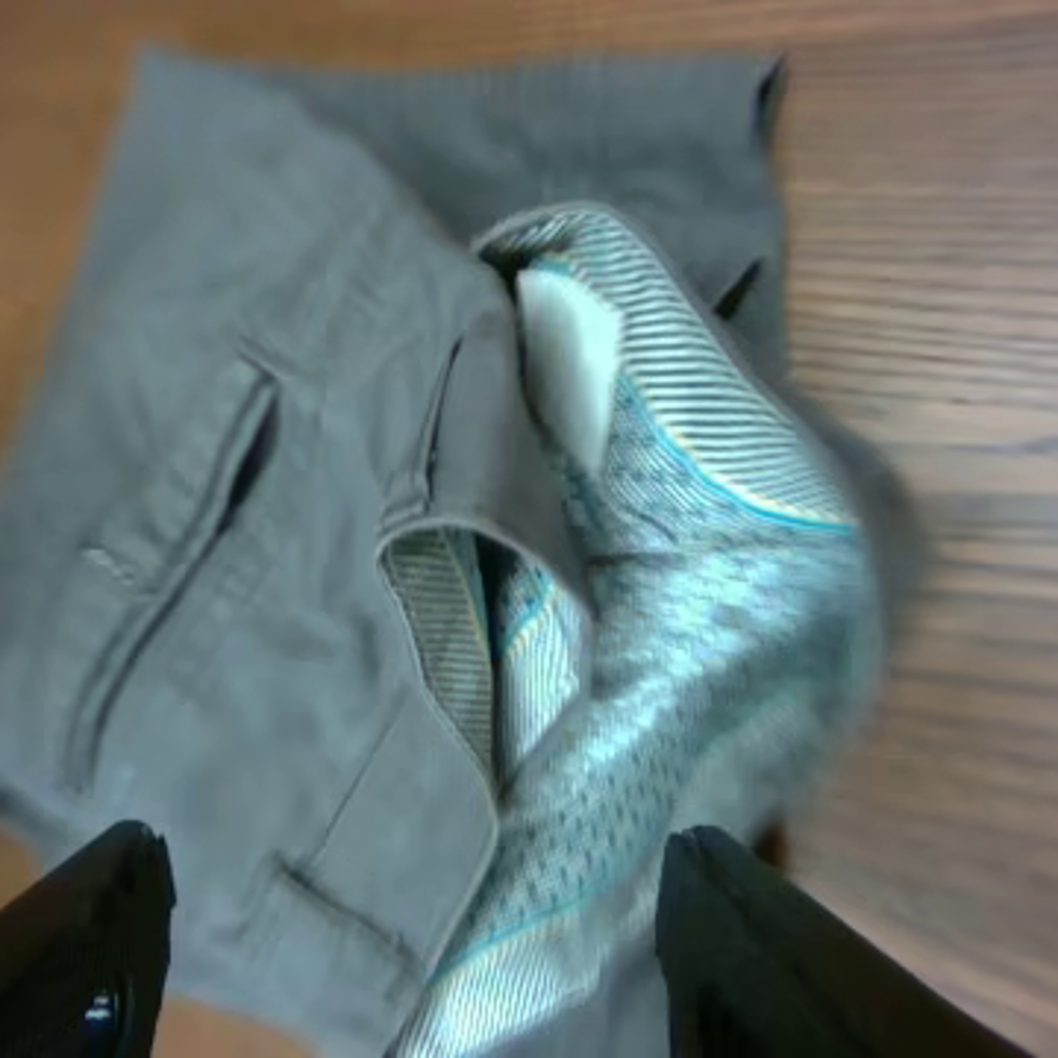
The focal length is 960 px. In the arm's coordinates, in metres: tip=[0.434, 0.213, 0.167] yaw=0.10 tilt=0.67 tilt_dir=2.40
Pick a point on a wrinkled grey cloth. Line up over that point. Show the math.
Wrinkled grey cloth: pixel (298, 530)
Where the gripper would land: (671, 726)
Error right in the image ≈ -0.083 m
Error up in the image ≈ 0.041 m
Image right, in the arm's axes = (cos(yaw), sin(yaw)) = (cos(0.10), sin(0.10)) = (0.995, 0.100)
Image up, in the arm's axes = (-sin(yaw), cos(yaw)) = (-0.100, 0.995)
Move = error right * image right + error up * image up = -0.083 * (0.995, 0.100) + 0.041 * (-0.100, 0.995) = (-0.087, 0.032) m
New position = tip + move = (0.434, 0.213) + (-0.087, 0.032) = (0.347, 0.245) m
Distance to move = sqrt((-0.087)^2 + 0.032^2) = 0.093 m
Lined up before the move (within 0.02 m)? 0.093 >= 0.02, so no
